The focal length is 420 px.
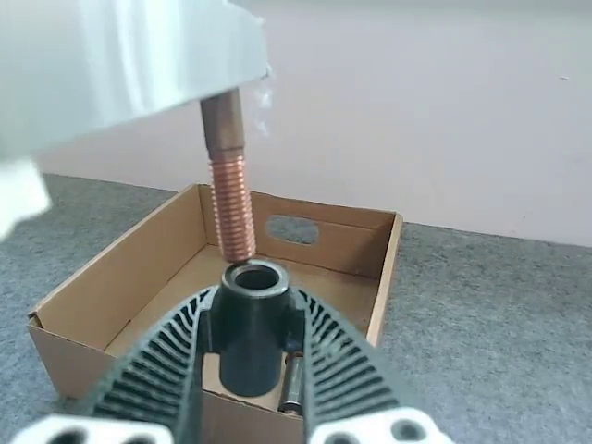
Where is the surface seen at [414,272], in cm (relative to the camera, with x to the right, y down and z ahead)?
(11.4, 5.0, 38.2)

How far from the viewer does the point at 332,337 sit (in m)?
0.094

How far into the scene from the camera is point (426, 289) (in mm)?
360

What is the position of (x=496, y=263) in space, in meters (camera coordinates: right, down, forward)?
(0.193, 0.043, 0.393)

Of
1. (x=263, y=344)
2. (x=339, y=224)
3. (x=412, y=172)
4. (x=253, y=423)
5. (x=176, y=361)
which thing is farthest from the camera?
(x=412, y=172)

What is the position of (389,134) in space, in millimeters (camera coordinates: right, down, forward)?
(97, -80, 403)

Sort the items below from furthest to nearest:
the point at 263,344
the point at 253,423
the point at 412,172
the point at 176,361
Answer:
the point at 412,172 > the point at 253,423 > the point at 263,344 > the point at 176,361

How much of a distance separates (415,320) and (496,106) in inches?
7.77

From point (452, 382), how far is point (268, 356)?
0.684 ft

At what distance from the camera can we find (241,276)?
4.41 inches

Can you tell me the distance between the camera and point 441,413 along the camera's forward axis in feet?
0.827

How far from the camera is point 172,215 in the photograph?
35.1 cm

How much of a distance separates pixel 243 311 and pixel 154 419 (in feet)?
0.114

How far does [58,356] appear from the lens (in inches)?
9.48

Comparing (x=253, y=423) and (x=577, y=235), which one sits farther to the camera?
(x=577, y=235)

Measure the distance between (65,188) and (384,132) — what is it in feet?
1.306

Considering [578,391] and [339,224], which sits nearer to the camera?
[578,391]

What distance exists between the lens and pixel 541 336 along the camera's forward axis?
1.013 feet

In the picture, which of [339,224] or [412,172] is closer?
[339,224]

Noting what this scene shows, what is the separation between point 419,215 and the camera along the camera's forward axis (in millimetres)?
434

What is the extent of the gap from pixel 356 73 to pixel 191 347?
1.134 ft

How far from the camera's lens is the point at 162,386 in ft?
0.264
